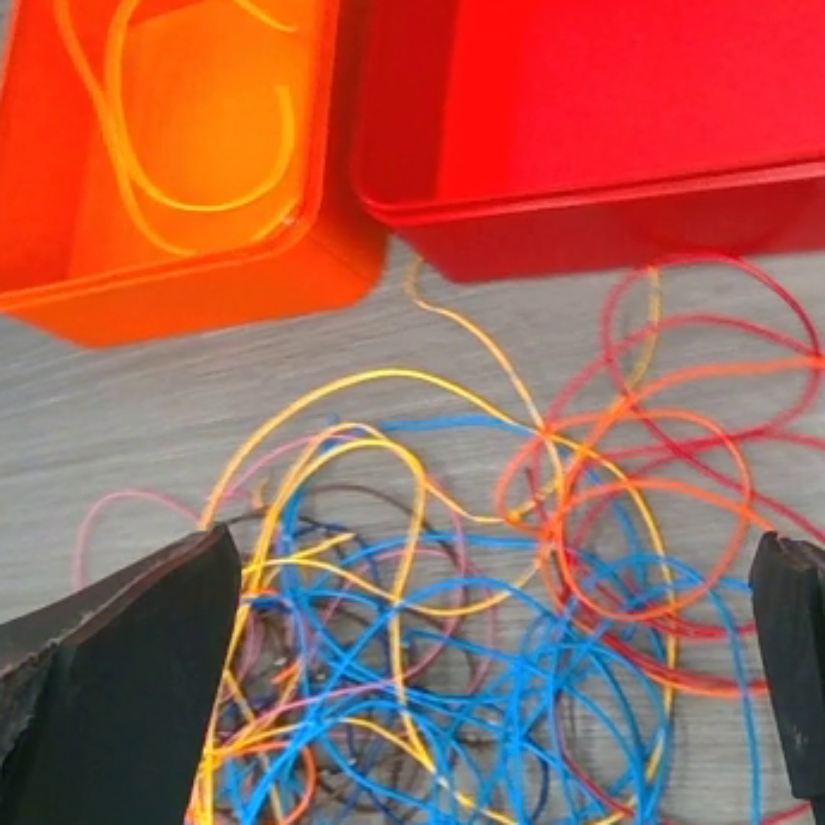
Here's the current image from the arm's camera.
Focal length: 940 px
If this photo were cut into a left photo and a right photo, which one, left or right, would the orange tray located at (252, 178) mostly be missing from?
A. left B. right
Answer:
B
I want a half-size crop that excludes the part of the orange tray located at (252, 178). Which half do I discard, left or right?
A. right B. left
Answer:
B
